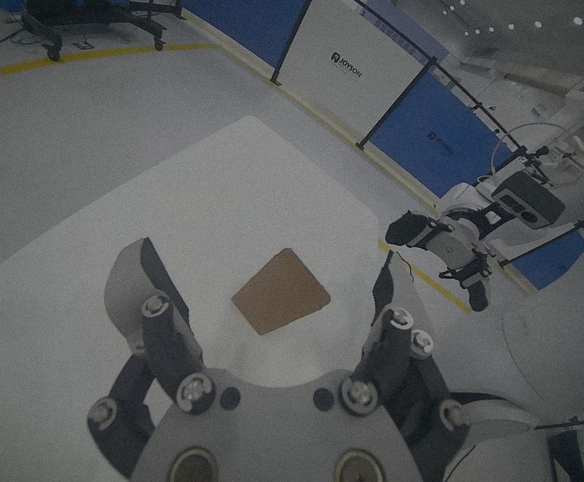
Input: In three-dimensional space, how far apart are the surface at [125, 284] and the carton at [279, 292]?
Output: It comes to 0.21 m.
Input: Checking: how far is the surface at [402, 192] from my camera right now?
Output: Around 2.78 m.
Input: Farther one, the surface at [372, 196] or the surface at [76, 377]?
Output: The surface at [372, 196] is farther.
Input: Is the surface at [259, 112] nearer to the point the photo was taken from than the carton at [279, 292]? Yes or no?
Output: No
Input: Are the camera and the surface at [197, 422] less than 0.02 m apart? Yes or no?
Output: No
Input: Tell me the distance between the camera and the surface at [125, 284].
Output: Around 0.08 m.
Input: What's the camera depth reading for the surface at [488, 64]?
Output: It's 3.51 m away.
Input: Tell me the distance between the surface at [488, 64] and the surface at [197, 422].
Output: Just about 6.15 m.
